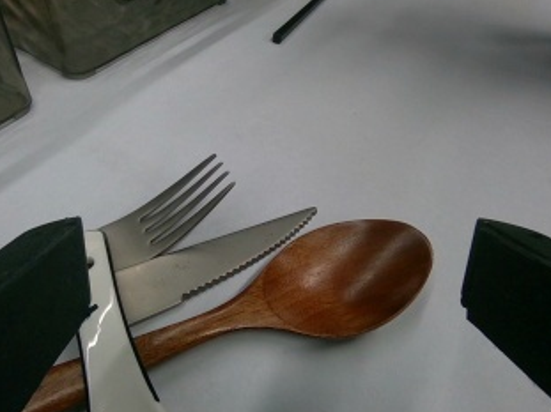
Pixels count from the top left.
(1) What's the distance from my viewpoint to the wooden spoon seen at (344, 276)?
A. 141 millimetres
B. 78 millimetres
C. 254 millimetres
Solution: A. 141 millimetres
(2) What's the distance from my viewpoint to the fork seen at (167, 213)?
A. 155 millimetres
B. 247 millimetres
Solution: A. 155 millimetres
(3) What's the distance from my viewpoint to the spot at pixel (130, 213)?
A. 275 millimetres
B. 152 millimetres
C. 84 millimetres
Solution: B. 152 millimetres
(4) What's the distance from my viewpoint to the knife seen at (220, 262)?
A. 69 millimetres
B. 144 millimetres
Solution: B. 144 millimetres
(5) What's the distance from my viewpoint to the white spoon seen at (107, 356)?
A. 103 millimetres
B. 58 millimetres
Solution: A. 103 millimetres
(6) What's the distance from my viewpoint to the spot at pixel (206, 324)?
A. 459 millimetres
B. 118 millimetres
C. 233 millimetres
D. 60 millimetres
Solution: B. 118 millimetres
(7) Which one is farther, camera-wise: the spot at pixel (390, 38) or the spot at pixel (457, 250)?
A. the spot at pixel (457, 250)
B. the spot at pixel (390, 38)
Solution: B. the spot at pixel (390, 38)
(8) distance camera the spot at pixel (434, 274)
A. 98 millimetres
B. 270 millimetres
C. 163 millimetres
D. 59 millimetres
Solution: C. 163 millimetres
